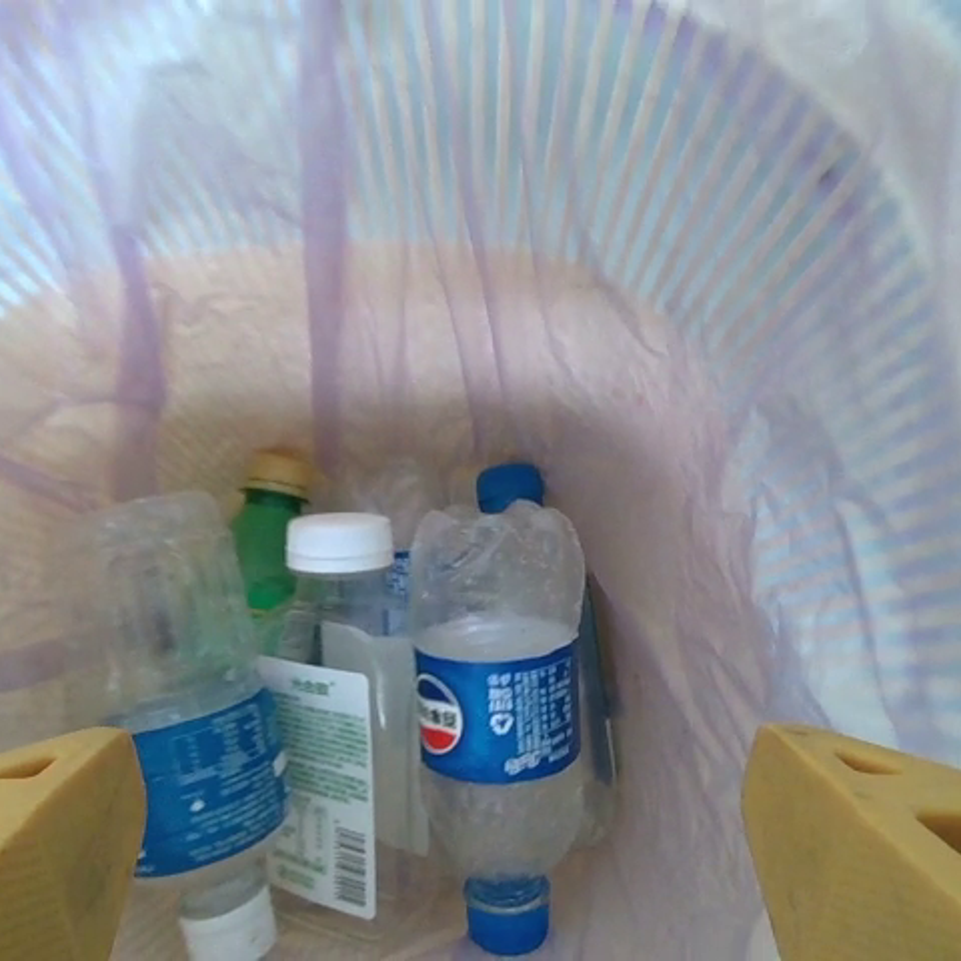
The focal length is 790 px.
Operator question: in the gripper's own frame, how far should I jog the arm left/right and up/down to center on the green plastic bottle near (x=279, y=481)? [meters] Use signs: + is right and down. [-0.075, +0.092]
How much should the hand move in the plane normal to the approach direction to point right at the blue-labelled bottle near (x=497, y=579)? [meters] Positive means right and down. [+0.020, +0.079]
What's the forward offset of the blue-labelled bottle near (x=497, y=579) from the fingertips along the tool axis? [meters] 0.159
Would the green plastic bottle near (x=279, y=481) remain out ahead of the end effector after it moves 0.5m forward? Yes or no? No
